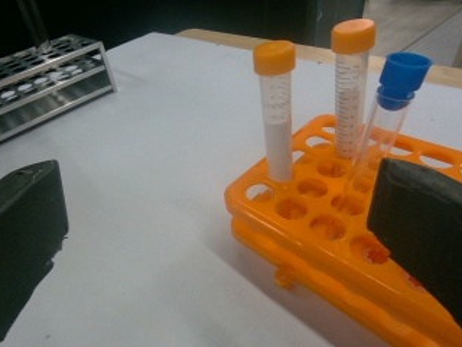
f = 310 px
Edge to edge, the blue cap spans 0.014 meters.
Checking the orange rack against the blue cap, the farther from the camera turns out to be the orange rack.
